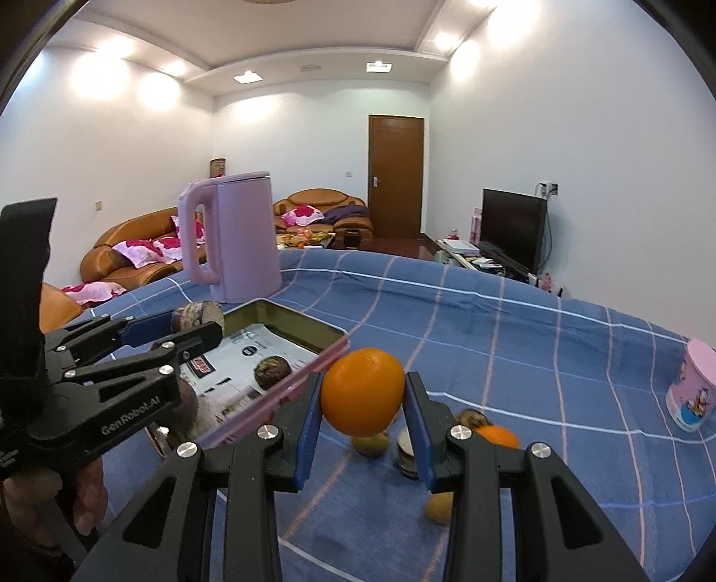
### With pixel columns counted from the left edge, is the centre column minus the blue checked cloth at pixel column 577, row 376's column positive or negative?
Negative

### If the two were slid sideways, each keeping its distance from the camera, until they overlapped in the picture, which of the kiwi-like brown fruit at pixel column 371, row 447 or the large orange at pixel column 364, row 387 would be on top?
The large orange

